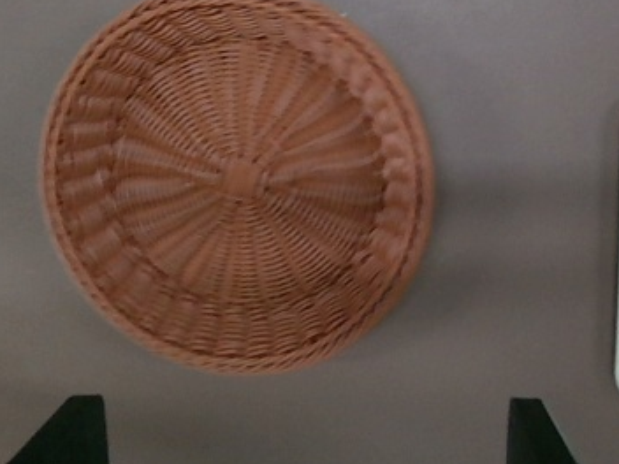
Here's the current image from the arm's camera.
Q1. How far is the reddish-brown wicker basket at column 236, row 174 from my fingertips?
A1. 392 mm

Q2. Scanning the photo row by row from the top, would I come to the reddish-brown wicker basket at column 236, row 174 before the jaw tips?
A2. yes

